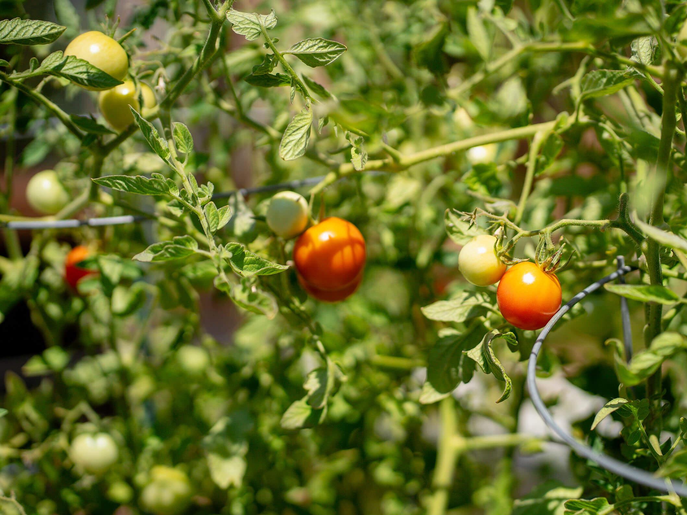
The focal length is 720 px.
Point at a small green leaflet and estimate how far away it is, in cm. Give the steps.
Pixel: (138, 184)
Edge pixels: (92, 180), (177, 188)
Size in the image = sqrt((177 - 92)^2 + (188 - 180)^2) = 85 px
Real size ≈ 5.4 cm
Depth = focal length * real size / size in the image = 720 * 5.4 / 85 = 45.7 cm
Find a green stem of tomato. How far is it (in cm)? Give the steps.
Pixel: (658, 221)
Edge pixels: (656, 429), (668, 68)
Size in the image = sqrt((668 - 656)^2 + (429 - 68)^2) = 361 px
Real size ≈ 21.2 cm
Depth = focal length * real size / size in the image = 720 * 21.2 / 361 = 42.3 cm
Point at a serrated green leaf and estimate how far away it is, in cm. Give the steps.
Pixel: (77, 71)
Edge pixels: (43, 60), (120, 84)
Size in the image = sqrt((120 - 43)^2 + (84 - 60)^2) = 81 px
Real size ≈ 5.4 cm
Depth = focal length * real size / size in the image = 720 * 5.4 / 81 = 48.0 cm
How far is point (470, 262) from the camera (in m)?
0.47
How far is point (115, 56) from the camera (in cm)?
50.7
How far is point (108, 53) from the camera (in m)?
0.50
